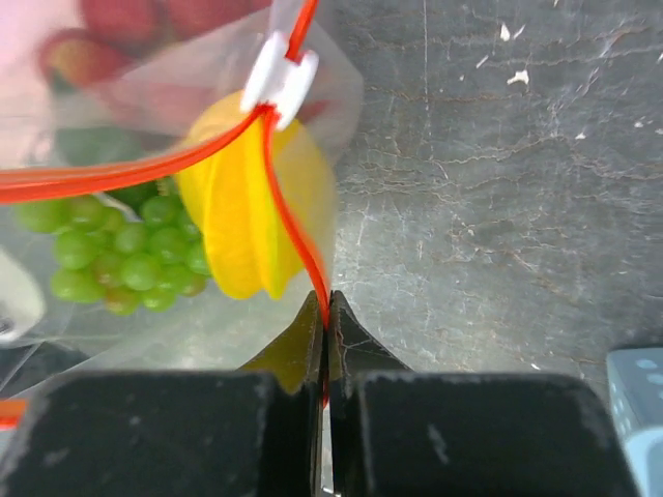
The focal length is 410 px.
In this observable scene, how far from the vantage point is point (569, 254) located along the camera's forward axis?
0.777ft

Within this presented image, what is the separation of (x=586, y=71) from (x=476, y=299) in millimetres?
143

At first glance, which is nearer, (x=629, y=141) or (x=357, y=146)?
(x=629, y=141)

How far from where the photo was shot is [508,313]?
0.259 meters

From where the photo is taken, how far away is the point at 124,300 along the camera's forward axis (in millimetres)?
207

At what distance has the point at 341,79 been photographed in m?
0.253

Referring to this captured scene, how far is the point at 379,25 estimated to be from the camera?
23.8cm

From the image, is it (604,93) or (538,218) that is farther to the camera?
(538,218)

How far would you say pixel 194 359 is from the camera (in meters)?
0.367

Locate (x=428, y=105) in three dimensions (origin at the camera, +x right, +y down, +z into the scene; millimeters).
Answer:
(58, -87, 241)

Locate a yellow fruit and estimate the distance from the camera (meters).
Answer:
(249, 217), 0.173 meters

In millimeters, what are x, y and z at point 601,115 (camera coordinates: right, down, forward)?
(144, -72, 213)

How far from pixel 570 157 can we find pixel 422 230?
93 mm

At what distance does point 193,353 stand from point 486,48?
1.074 feet

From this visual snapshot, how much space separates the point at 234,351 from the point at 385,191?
19.2 cm

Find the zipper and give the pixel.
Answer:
(295, 233)

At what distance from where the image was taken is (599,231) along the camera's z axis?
22.8 cm

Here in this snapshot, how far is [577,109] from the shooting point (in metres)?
0.216
